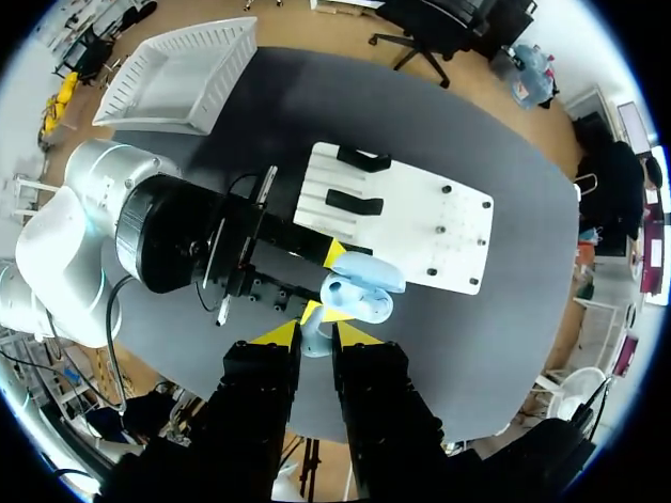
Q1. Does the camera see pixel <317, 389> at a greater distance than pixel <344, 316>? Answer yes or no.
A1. Yes

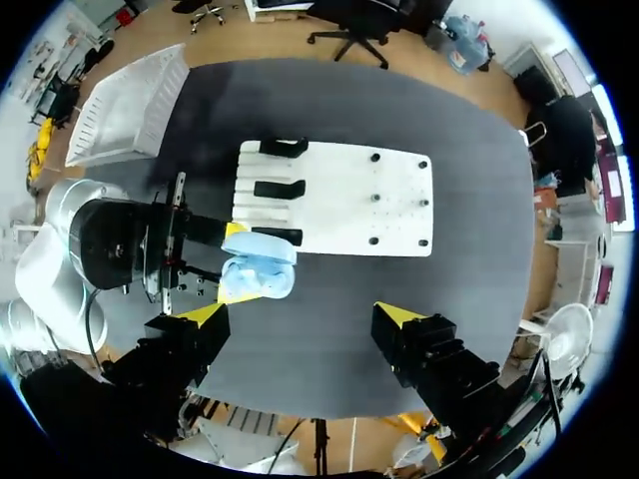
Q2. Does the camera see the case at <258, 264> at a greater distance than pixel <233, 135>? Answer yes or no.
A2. No

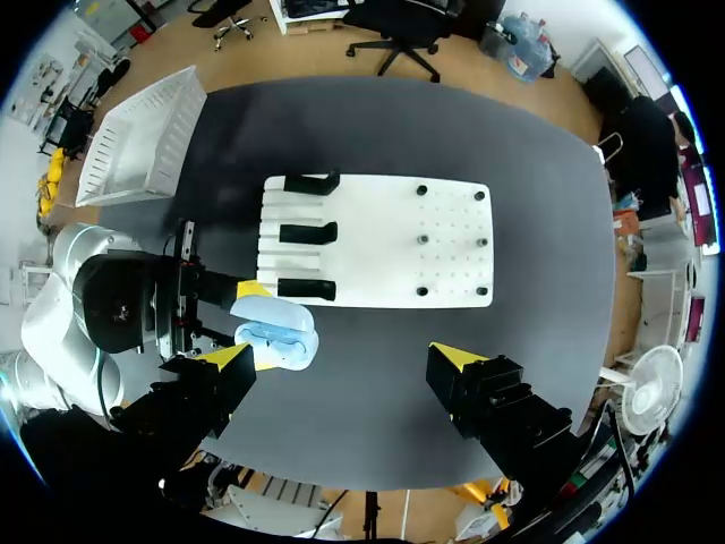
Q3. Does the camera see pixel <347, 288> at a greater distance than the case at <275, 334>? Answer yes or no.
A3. Yes

